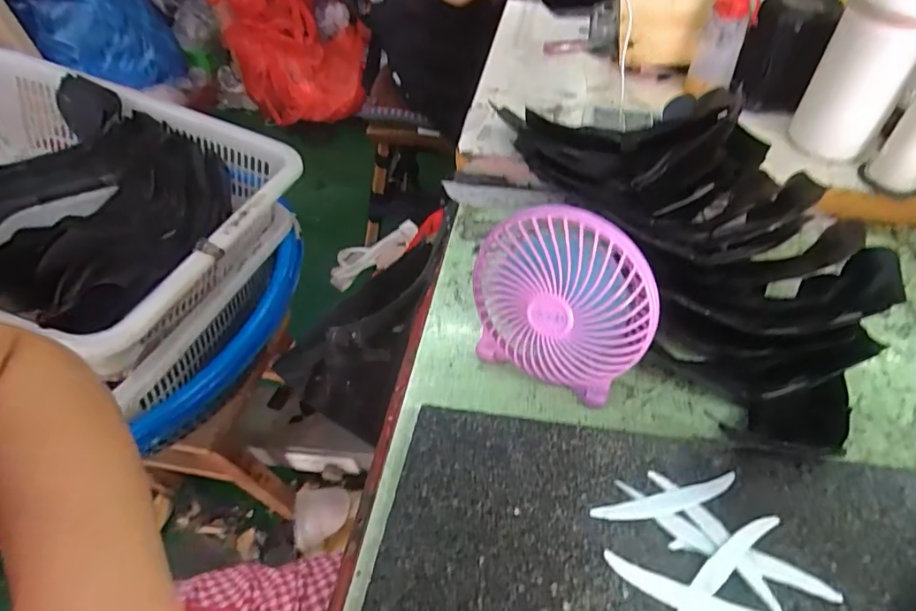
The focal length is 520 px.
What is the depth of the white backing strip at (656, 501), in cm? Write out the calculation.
Edges: (590, 517), (735, 478)
Physical size ≈ 9.1 cm
Size in the image = √((735 − 590)² + (517 − 478)²) = 150 px
Distance = focal length × physical size ÷ size in the image = 520 × 9.1 ÷ 150 = 31.5 cm
